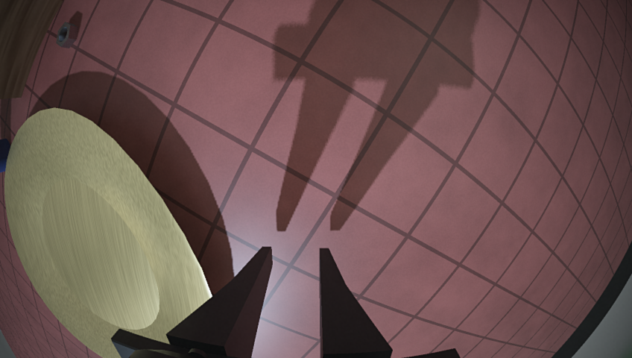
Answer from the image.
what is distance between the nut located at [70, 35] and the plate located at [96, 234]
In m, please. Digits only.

0.14

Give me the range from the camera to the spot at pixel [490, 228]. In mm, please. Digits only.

142

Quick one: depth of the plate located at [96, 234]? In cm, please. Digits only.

13

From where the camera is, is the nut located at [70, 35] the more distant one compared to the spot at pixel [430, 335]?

No.

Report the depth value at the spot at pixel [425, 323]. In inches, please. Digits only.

6

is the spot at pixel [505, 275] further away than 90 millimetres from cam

Yes.

